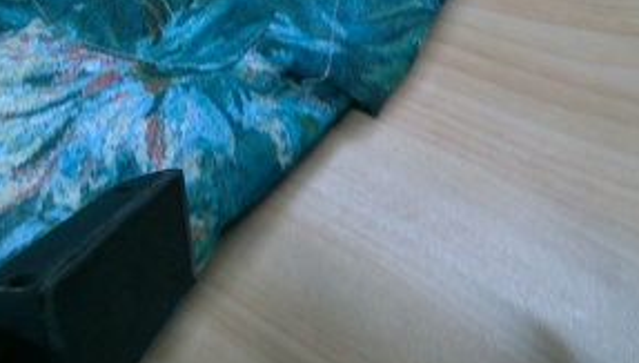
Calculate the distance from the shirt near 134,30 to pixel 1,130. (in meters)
Roughly 0.050 m

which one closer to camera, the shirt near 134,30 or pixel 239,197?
Pixel 239,197

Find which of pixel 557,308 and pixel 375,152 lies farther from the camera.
Pixel 375,152

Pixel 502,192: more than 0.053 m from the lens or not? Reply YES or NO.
YES

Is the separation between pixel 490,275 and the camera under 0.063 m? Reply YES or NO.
NO

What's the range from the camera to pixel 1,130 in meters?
Roughly 0.146 m

